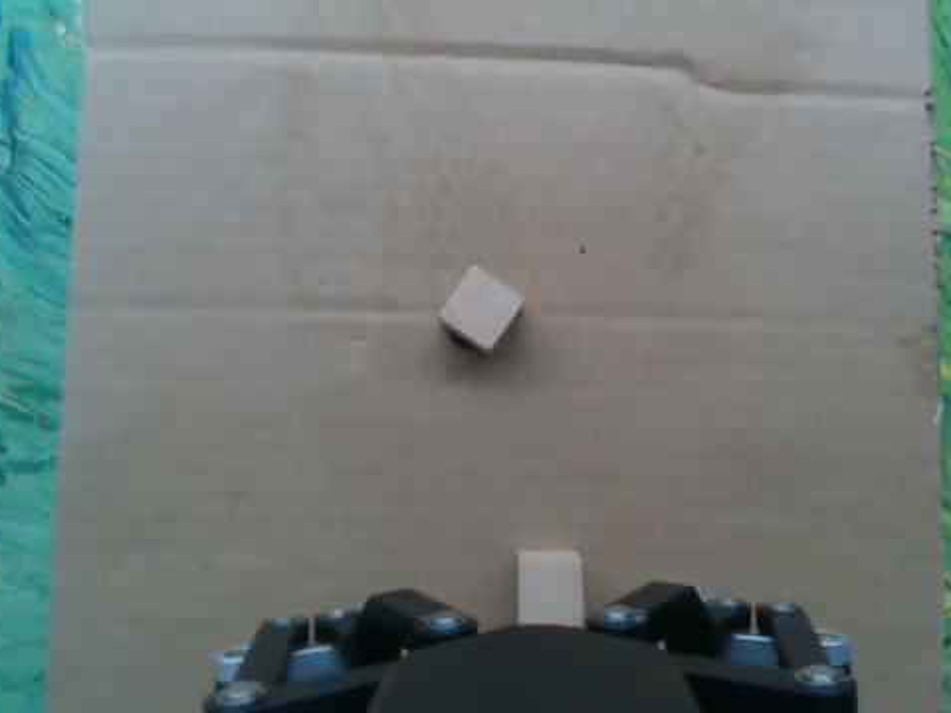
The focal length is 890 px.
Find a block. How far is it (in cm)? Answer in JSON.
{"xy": [482, 307], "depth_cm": 27.7}
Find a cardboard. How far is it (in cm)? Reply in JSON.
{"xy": [644, 151], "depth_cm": 30.0}
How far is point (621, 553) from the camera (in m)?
0.29
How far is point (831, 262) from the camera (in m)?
0.30
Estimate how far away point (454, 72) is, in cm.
29.9
